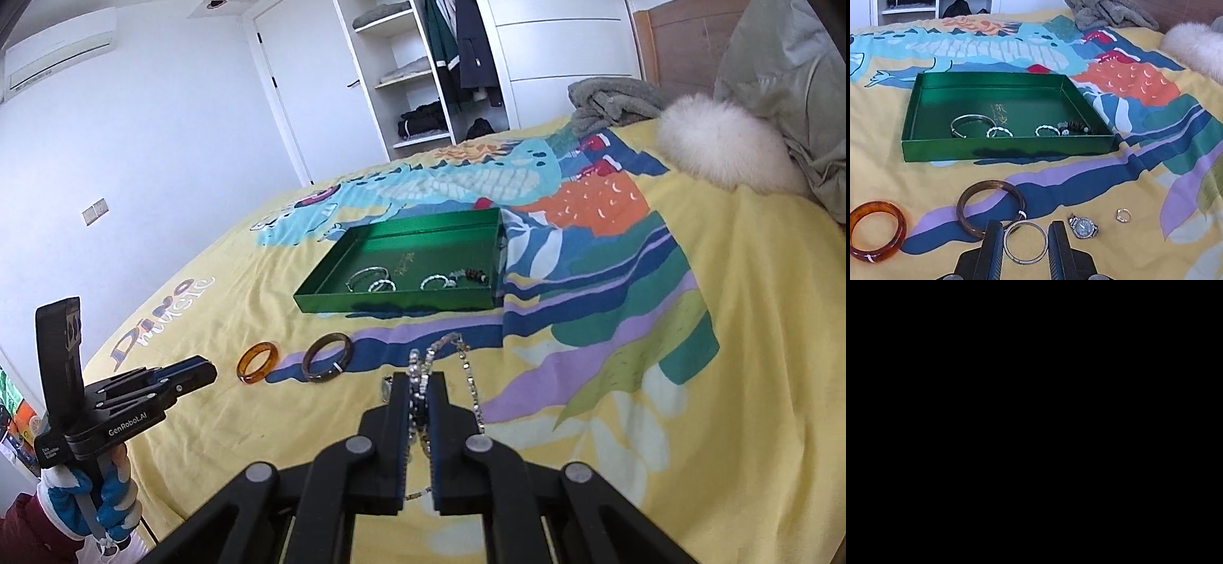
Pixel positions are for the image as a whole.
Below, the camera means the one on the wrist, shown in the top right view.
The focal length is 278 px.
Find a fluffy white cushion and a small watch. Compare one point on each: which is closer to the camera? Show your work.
Fluffy white cushion: pixel (1217, 58), depth ≈ 49.1 cm
Small watch: pixel (1083, 226), depth ≈ 30.1 cm
Compare the depths: 30.1 < 49.1
Closer to the camera: small watch
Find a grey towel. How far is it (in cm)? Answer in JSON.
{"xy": [1109, 9], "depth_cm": 83.5}
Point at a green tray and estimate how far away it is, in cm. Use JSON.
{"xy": [1006, 151], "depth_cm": 37.0}
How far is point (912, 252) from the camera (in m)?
0.249
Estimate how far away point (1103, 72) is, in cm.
65.3
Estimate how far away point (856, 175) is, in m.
0.307
